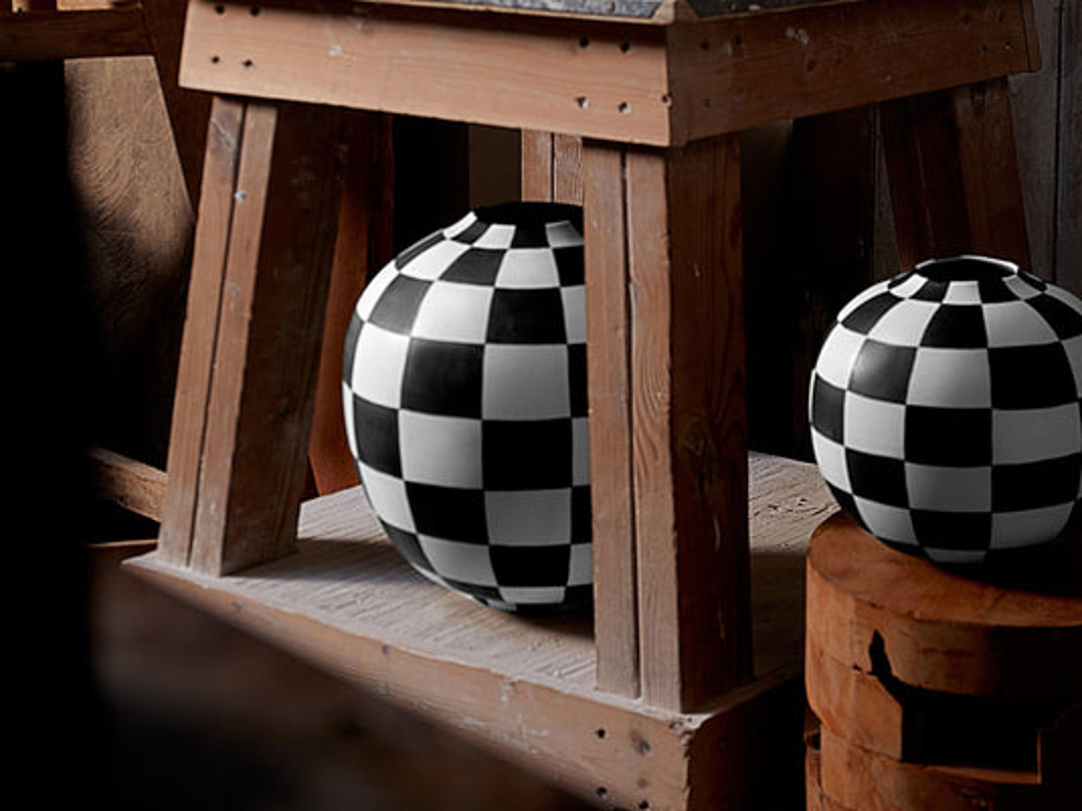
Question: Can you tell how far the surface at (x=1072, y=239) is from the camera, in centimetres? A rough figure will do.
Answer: 294

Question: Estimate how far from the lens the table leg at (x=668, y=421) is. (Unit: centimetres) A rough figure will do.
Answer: 213

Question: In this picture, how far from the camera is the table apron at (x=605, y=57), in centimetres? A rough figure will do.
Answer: 212

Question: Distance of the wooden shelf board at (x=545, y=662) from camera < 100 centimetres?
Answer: nope

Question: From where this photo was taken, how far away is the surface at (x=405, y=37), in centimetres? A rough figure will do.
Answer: 225

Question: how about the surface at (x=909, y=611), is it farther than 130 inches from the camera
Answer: nope

